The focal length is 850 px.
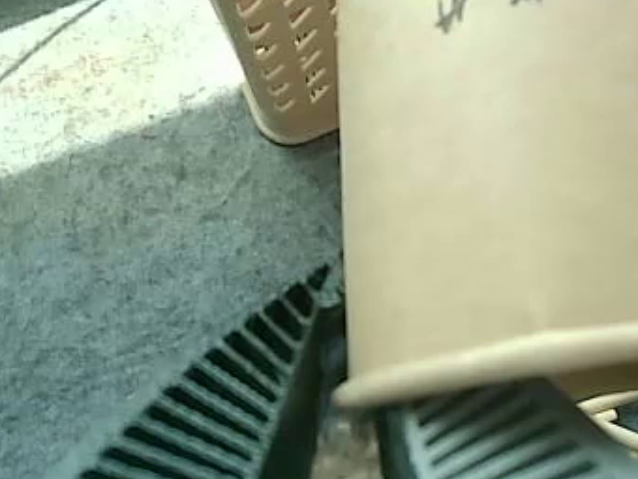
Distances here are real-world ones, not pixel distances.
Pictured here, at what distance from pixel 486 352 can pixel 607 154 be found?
2.5cm

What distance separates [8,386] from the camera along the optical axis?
0.372m

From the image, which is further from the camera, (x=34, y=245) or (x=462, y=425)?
(x=34, y=245)

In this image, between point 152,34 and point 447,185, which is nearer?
point 447,185

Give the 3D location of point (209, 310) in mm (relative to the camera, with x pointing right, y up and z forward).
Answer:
(-47, -30, 372)

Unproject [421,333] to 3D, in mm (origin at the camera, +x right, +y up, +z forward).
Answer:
(11, -10, 94)

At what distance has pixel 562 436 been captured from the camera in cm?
8.9

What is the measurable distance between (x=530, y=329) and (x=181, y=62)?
35.3cm

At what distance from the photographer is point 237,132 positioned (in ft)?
1.306

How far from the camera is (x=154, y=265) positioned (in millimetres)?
381

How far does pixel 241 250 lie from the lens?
37.9 cm

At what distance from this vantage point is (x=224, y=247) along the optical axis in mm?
380

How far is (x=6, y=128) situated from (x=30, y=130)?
0.012 meters

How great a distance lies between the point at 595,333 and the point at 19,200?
0.357 metres

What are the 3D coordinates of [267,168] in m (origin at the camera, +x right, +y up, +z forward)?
(-0.024, 0.033, 0.390)

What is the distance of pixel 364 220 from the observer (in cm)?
10.8

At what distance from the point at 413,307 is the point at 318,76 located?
265 millimetres

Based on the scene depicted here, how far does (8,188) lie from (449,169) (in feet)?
1.129

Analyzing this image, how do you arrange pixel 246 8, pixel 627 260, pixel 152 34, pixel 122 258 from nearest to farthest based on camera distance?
pixel 627 260 → pixel 246 8 → pixel 122 258 → pixel 152 34

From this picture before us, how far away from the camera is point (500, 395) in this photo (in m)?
0.096

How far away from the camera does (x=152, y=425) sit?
0.098 meters

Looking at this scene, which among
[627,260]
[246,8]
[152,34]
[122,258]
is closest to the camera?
[627,260]
